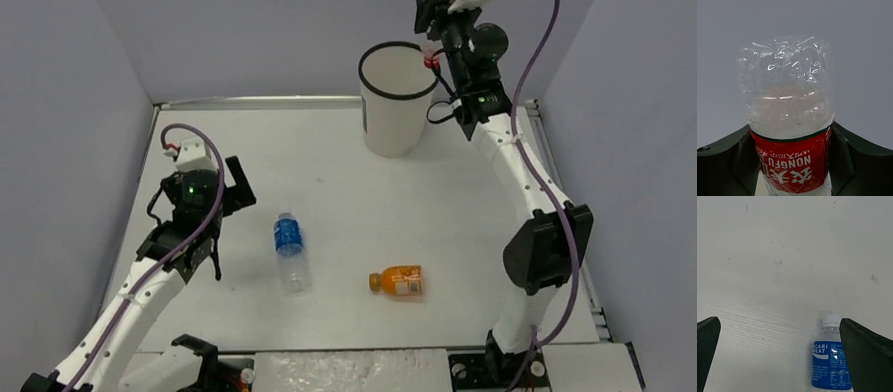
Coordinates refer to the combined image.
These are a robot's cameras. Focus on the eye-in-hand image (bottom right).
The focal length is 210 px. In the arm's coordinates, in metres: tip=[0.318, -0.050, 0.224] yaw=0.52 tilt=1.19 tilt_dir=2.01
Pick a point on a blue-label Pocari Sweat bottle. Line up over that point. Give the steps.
Blue-label Pocari Sweat bottle: at (831, 371)
Going straight down, the gripper lands at: (761, 343)
Error right in the image ≈ 0.096 m
Error up in the image ≈ -0.041 m
Image right, in the arm's axes = (cos(yaw), sin(yaw)) = (cos(0.52), sin(0.52)) = (0.868, 0.497)
Image up, in the arm's axes = (-sin(yaw), cos(yaw)) = (-0.497, 0.868)
Move = error right * image right + error up * image up = 0.096 * (0.868, 0.497) + (-0.041) * (-0.497, 0.868) = (0.104, 0.012) m
Goal = tip + move = (0.318, -0.050) + (0.104, 0.012) = (0.422, -0.038) m
Distance to move = sqrt(0.104^2 + 0.012^2) = 0.105 m
Lined up before moving (within 0.02 m)? 0.105 >= 0.02, so no
